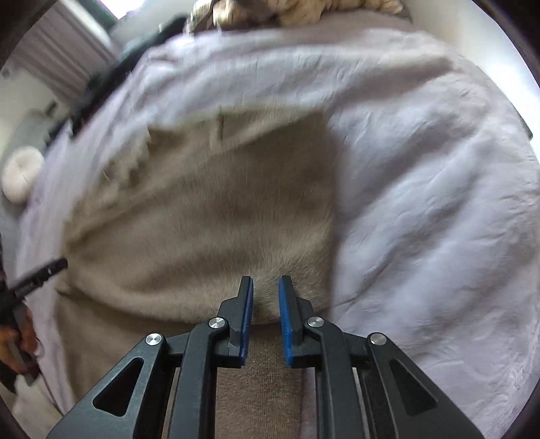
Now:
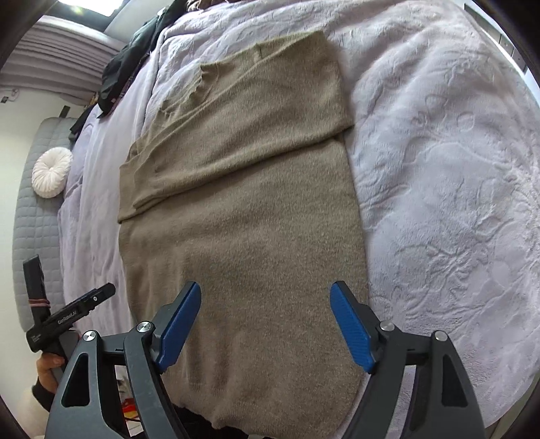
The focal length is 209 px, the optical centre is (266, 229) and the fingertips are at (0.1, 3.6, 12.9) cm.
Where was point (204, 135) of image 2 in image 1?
[132, 244]
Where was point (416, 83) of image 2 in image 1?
[448, 257]
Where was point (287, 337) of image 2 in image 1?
out of view
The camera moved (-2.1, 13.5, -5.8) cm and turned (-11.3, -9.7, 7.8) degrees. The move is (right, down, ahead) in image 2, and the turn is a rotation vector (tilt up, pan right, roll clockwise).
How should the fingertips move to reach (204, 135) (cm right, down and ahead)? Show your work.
Match in image 1: (132, 244)
Lens distortion: too large to triangulate
Estimated depth ≈ 28.5 cm
Right of the camera ≈ -9.4 cm
Down from the camera ≈ -14.4 cm
From the fingertips = (right, down, depth) − fingertips = (-9.4, -14.4, 28.5) − (0.1, 3.6, 12.9) = (-9.5, -18.0, 15.6) cm
Between the fingers? no
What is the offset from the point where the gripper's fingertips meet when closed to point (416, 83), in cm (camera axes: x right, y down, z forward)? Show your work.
Match in image 1: (448, 257)
Lens distortion: too large to triangulate
Estimated depth ≈ 12.0 cm
Right of the camera ≈ 14.3 cm
Down from the camera ≈ -13.8 cm
From the fingertips = (right, down, depth) − fingertips = (14.3, -13.8, 12.0) − (0.1, 3.6, 12.9) = (14.2, -17.4, -0.9) cm
Between the fingers? no
